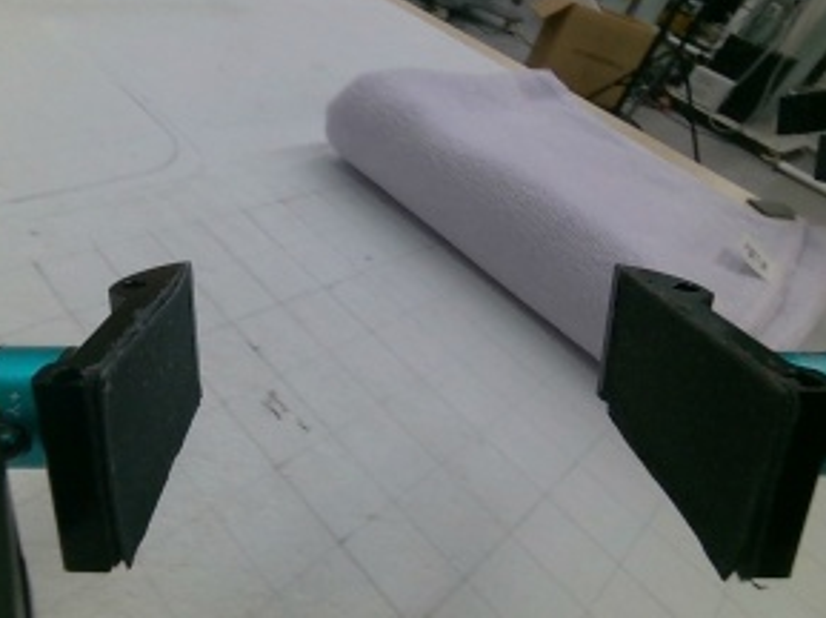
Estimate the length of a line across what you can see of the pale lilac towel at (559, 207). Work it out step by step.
Real span ≈ 19.5 cm
Edges: (349, 90), (798, 341)
Span in the image = √((798 − 349)² + (341 − 90)²) = 514 px
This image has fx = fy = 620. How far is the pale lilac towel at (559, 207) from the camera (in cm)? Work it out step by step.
Distance = focal length × real span / span in the image = 620 × 19.5 / 514 = 23.5 cm
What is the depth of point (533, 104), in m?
0.335
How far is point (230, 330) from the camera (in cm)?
18.8
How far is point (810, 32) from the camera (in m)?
2.841
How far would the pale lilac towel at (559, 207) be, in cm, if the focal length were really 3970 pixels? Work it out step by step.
Distance = focal length × real span / span in the image = 3970 × 19.5 / 514 = 150.6 cm
